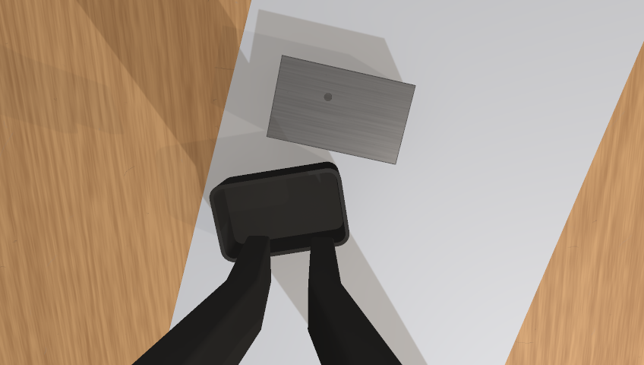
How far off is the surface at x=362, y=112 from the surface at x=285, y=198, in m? 0.073
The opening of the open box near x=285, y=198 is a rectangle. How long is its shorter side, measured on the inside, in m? 0.041
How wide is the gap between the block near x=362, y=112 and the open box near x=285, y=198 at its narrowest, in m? 0.009
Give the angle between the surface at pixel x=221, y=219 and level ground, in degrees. 89
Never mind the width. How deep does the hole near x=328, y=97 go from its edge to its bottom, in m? 0.004
